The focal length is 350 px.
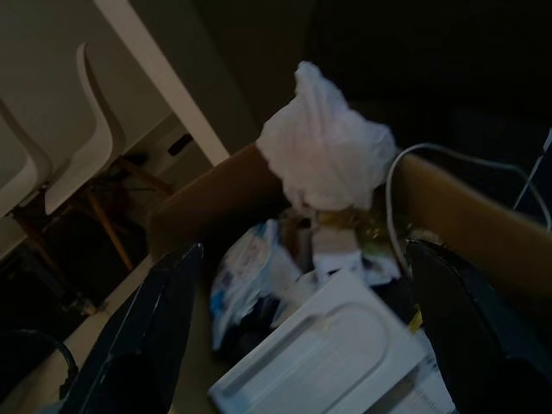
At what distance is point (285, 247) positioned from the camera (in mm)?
392

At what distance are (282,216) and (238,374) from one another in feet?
0.713

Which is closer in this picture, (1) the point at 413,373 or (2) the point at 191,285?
(2) the point at 191,285

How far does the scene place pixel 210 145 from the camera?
860mm

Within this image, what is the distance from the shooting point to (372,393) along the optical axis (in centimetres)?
24.8

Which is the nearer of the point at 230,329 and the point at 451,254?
the point at 451,254

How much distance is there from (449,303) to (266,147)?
282 mm

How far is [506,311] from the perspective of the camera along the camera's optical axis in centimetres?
7.1

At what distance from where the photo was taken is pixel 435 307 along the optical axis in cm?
9.0

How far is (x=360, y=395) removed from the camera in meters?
0.249

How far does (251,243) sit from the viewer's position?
0.424m

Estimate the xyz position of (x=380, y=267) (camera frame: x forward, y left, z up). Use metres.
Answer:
(0.331, -0.099, -0.061)

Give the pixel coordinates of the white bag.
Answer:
(323, 155)

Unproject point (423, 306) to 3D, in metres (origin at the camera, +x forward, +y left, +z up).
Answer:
(0.098, -0.042, -0.029)

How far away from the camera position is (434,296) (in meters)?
0.091

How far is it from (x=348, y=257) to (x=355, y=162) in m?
0.092

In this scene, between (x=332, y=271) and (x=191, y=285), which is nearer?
(x=191, y=285)

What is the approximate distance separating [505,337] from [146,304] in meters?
0.073
